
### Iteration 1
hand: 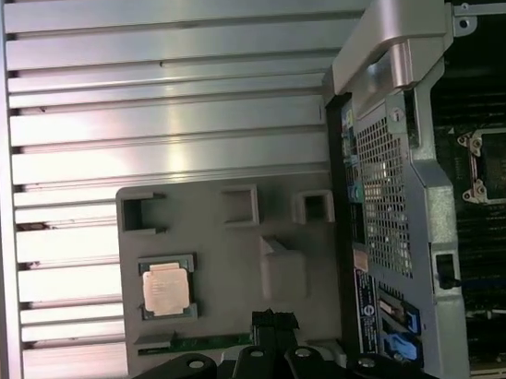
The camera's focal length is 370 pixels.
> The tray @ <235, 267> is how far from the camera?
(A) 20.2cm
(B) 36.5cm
B
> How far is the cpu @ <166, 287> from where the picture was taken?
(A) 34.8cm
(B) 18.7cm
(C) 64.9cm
A
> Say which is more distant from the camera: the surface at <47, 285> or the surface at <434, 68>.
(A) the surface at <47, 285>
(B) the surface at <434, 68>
A

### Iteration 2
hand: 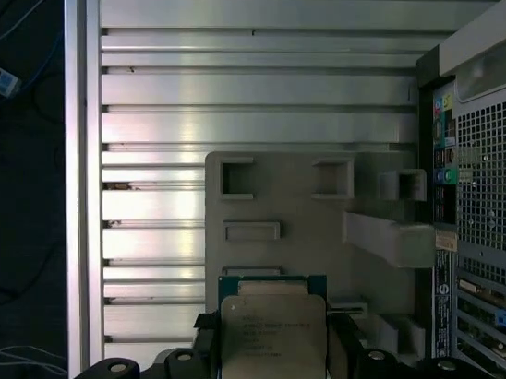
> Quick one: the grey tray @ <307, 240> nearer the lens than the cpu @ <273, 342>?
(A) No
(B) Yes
A
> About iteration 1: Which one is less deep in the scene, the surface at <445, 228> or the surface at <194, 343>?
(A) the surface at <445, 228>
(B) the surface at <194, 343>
A
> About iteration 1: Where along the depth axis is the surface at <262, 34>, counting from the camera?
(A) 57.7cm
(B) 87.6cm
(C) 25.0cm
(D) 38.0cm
D
